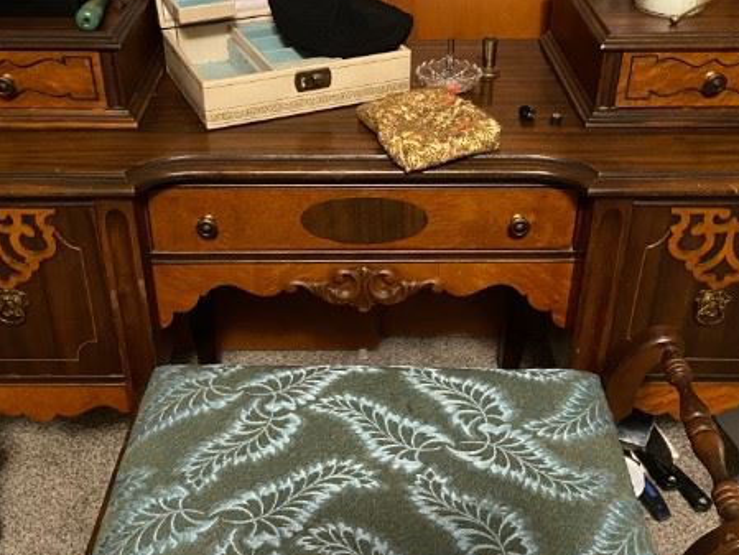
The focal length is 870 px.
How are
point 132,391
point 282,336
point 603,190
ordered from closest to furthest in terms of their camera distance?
point 603,190, point 132,391, point 282,336

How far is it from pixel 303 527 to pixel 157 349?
0.44m

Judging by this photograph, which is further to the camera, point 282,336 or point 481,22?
point 282,336

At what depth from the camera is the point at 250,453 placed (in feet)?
3.54

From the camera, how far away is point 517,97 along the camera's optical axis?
4.34 ft

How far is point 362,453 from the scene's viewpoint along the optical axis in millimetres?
1080

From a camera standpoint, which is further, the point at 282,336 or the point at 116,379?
the point at 282,336

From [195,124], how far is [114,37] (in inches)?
6.3

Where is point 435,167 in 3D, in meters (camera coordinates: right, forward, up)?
(0.09, 1.15, 0.15)

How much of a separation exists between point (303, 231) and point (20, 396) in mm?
526

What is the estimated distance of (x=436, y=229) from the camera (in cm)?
122

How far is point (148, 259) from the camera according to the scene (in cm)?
124

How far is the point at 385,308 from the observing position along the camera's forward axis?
1.94 m

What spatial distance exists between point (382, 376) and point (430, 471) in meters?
0.18

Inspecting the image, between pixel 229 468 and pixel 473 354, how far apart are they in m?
0.96

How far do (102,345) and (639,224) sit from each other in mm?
784

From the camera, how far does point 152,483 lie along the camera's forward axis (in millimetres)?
1053

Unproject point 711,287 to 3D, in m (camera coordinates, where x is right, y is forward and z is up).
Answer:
(0.48, 1.25, -0.01)

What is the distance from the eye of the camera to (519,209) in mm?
1202

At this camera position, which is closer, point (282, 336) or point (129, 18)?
point (129, 18)

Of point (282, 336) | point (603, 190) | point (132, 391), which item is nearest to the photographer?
point (603, 190)

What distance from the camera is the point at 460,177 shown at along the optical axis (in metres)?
1.15

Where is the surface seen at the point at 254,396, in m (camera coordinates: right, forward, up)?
(-0.15, 1.16, -0.16)
